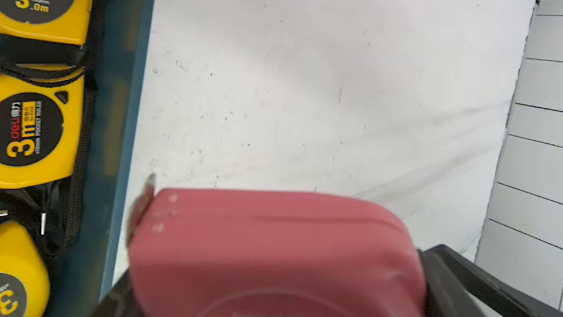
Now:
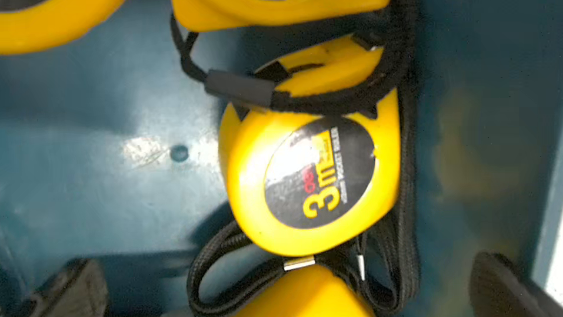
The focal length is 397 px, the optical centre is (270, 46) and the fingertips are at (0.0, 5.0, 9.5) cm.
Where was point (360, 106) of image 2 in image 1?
[58, 90]
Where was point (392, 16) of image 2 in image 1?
[88, 53]
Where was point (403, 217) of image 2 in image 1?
[75, 178]
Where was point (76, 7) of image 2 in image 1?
out of view
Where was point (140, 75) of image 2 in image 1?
out of view
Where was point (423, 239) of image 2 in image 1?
[87, 193]
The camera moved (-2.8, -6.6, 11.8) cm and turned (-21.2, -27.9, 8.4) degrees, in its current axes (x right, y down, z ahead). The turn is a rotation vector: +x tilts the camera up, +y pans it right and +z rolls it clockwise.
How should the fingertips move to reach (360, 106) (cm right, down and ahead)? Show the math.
Match in image 1: (58, 90)
Lens distortion: small
Without the rotation = (58, 90) rotated by (21.2, 27.9, -8.4) degrees = (265, -44)
Shift in y = -44 − 106 = -150 px
Pixels from centre = -44 − 46 = -90 px
Depth = (focal length × move down − pixels from centre × move ahead) / shift = (397 × (-6.6) − (-90) × 11.8) / (-150) = (-2620.2 − (-1062)) / (-150) = -1558.2 / (-150) = 10.4 cm
Right of the camera = (x − centre x) × depth / focal length = (360 − 270) × 10.4 / 397 = 2.4 cm
Down from the camera = (y − centre y) × depth / focal length = (106 − 46) × 10.4 / 397 = 1.6 cm
Offset = (right, down, depth) − fingertips = (2.4, 1.6, 10.4) − (0.0, 5.0, 9.5) = (2.4, -3.4, 0.9) cm
If I closed now, would that point be between the fingertips? no
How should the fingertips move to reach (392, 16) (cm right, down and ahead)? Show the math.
Match in image 1: (88, 53)
Lens distortion: small
Without the rotation = (88, 53) rotated by (21.2, 27.9, -8.4) degrees = (282, -84)
Shift in x = 282 − 392 = -110 px
Pixels from centre = 282 − 270 = 12 px
Depth = (focal length × move right − pixels from centre × move ahead) / shift = (397 × (-2.8) − 12 × 11.8) / (-110) = (-1111.6 − 141.6) / (-110) = -1253.2 / (-110) = 11.4 cm
Right of the camera = (x − centre x) × depth / focal length = (392 − 270) × 11.4 / 397 = 3.5 cm
Down from the camera = (y − centre y) × depth / focal length = (16 − 46) × 11.4 / 397 = -0.9 cm
Offset = (right, down, depth) − fingertips = (3.5, -0.9, 11.4) − (0.0, 5.0, 9.5) = (3.5, -5.9, 1.9) cm
If I closed now, would that point be between the fingertips? no
